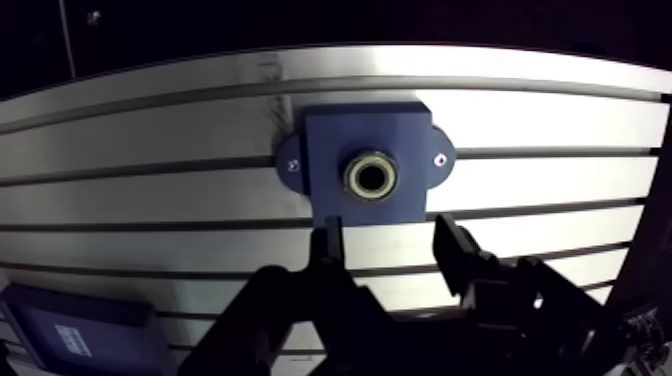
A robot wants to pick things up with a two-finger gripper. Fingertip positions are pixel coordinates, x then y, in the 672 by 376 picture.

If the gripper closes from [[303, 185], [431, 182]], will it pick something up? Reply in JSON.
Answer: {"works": true}

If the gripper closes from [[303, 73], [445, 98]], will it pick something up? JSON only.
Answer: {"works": false, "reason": "slips"}

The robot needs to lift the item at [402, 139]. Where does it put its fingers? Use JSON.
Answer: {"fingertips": [[297, 164], [434, 159]]}

